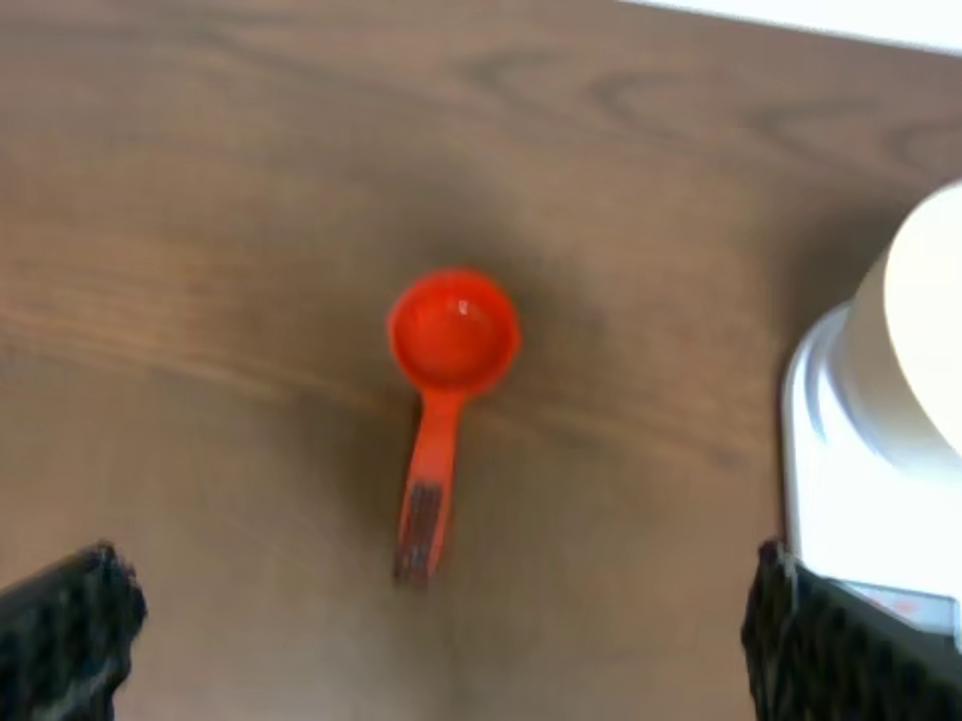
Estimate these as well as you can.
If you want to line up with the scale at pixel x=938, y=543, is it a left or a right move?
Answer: right
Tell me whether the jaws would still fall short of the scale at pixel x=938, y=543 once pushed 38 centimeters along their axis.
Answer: nope
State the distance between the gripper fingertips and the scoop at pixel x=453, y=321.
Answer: 10.0 inches
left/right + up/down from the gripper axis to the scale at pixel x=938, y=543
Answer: right by 9.2 inches, down by 5.6 inches
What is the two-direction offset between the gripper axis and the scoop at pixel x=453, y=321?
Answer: right by 0.1 inches, down by 2.4 inches
